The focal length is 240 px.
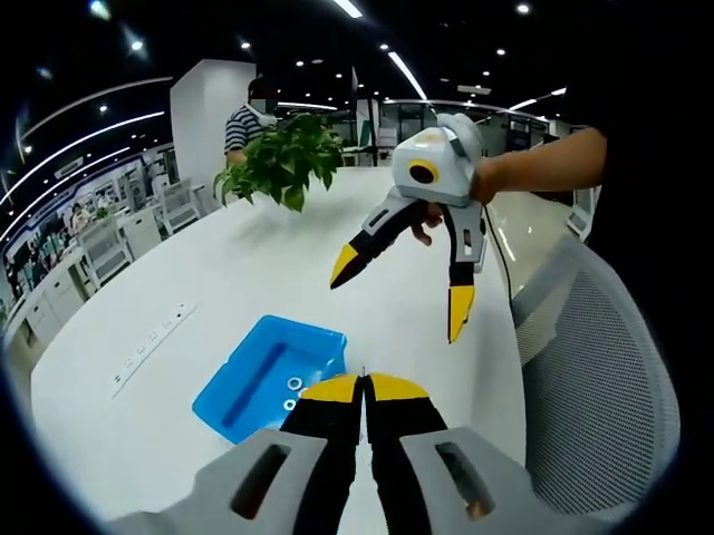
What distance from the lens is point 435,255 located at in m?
0.509

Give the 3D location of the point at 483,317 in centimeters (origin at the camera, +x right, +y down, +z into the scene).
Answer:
(19.6, 7.8, 33.9)

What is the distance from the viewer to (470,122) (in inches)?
6.38

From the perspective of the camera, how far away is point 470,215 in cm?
20.6

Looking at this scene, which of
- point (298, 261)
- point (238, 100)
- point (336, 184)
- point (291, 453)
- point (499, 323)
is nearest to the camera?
point (291, 453)

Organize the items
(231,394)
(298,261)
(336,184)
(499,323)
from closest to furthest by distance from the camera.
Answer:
(231,394) < (499,323) < (298,261) < (336,184)

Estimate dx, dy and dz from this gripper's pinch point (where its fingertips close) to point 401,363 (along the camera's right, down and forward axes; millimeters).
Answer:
(47, 63, 167)

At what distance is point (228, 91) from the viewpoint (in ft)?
6.985

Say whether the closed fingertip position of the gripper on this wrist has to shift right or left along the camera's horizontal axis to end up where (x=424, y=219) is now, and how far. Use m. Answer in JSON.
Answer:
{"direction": "right", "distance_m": 0.064}

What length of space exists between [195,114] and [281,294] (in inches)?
130.62

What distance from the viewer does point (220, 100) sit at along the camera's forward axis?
2095 millimetres

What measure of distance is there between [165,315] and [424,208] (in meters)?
0.519

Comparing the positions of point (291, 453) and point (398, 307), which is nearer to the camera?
point (291, 453)

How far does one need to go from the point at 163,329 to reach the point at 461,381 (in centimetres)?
51.8

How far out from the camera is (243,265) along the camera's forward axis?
517 millimetres

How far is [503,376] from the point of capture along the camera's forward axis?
242mm

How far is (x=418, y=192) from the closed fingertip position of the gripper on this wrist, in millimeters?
176

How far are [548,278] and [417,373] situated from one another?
0.256m

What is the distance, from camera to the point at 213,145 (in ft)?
7.455

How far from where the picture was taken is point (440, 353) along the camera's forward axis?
0.290 meters

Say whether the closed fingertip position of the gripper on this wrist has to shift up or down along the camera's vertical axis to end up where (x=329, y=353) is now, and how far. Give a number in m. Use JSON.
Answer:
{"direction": "down", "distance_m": 0.049}

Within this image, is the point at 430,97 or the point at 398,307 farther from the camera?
the point at 430,97

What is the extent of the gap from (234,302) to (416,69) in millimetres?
5409

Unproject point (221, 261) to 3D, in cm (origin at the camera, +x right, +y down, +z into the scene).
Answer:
(-37.0, -2.0, 54.4)

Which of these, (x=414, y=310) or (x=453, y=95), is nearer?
(x=414, y=310)

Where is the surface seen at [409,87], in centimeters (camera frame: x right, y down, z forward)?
(110.4, -416.3, 413.7)

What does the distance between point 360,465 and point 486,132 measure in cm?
626.2
